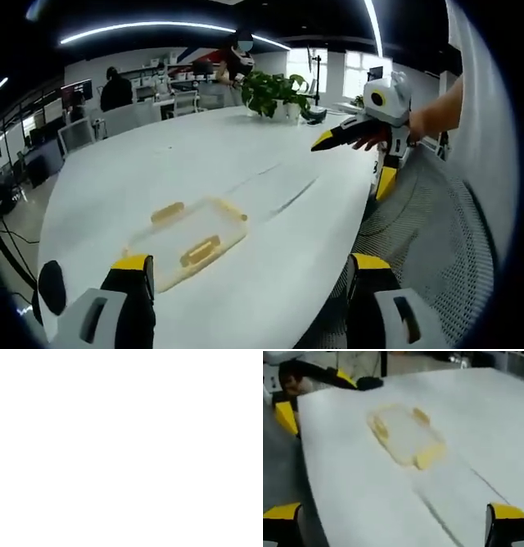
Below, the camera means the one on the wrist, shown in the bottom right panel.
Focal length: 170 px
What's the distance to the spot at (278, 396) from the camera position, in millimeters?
183 mm.
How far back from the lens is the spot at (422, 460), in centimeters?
28.7 cm.
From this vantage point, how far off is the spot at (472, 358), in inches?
142.6 in.
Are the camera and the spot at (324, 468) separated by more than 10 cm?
Yes.
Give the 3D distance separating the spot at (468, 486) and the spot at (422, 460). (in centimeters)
9.1 cm.
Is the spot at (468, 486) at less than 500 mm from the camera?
Yes.
